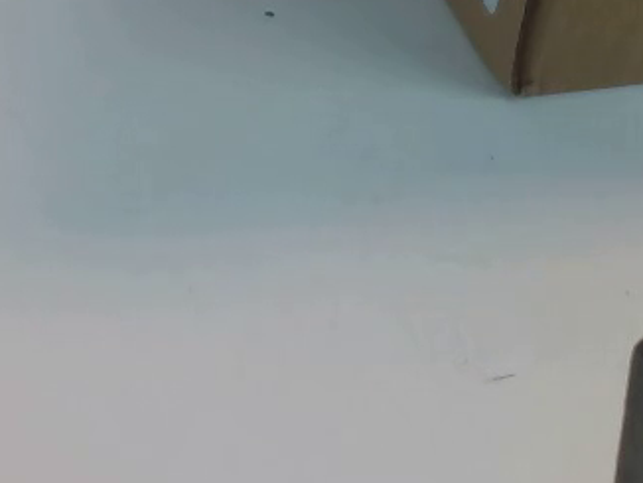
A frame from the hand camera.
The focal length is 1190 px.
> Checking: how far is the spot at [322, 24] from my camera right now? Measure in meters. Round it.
0.36
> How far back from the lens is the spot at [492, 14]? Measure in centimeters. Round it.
34
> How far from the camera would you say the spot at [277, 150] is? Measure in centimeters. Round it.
31
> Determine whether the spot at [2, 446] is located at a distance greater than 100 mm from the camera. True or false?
True
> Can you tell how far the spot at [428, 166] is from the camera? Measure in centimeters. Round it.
31
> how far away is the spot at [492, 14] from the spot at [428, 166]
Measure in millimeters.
53
